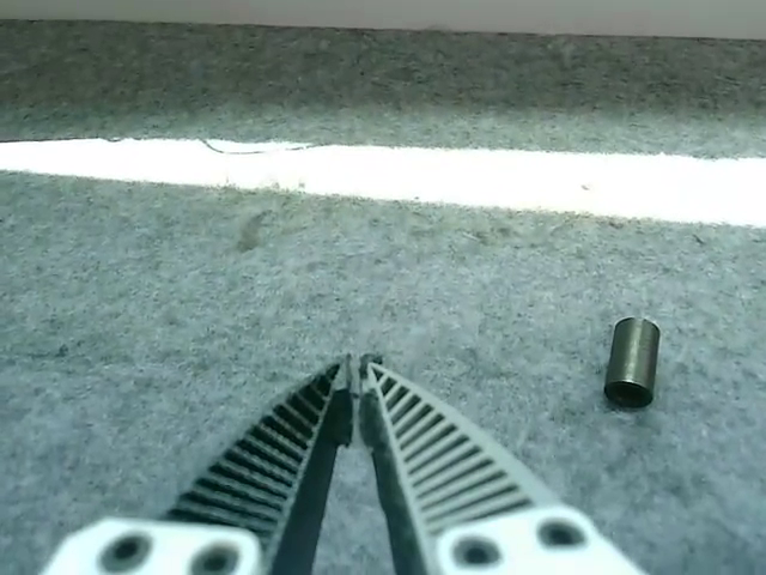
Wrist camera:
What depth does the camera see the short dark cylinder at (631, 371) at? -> About 21.2 cm from the camera.
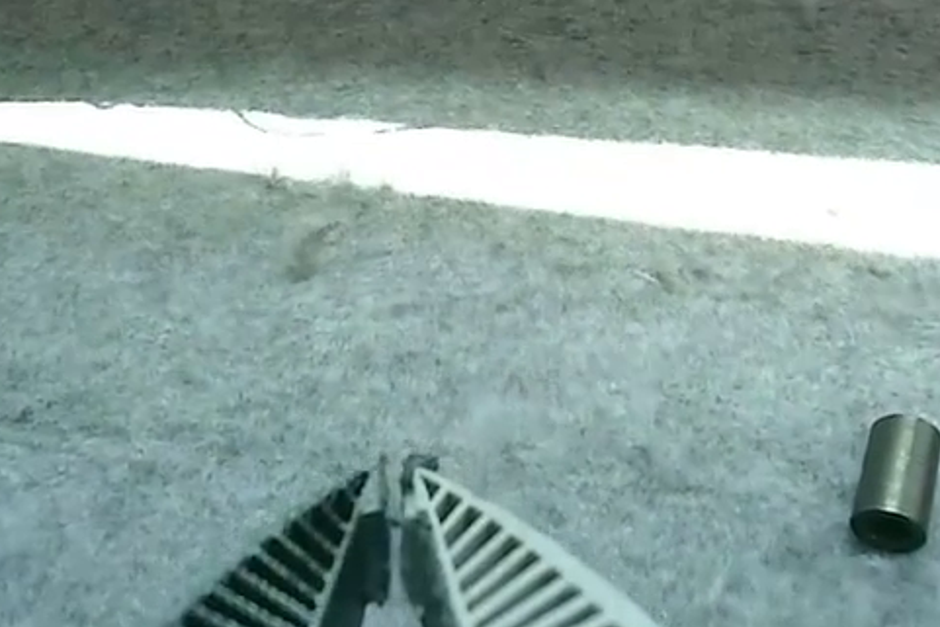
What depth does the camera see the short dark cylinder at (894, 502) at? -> About 22.1 cm from the camera.
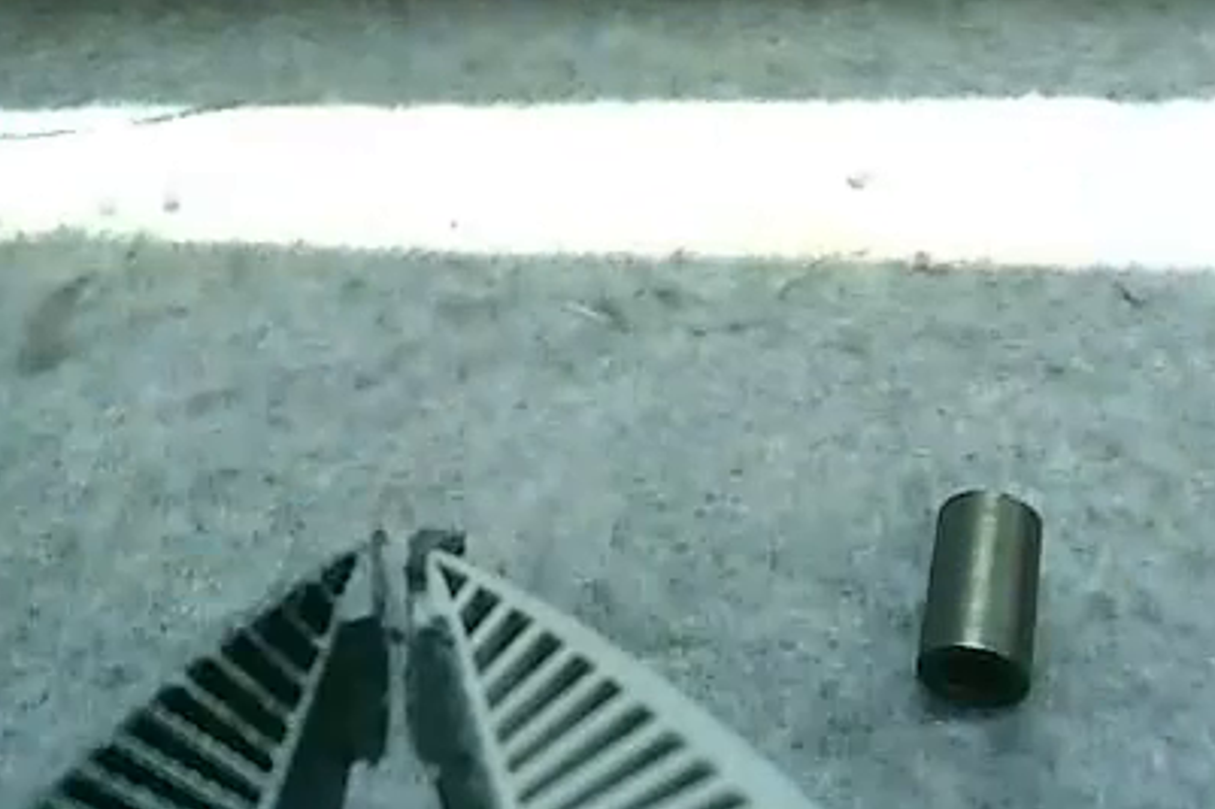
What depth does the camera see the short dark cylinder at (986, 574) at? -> About 23.0 cm from the camera.
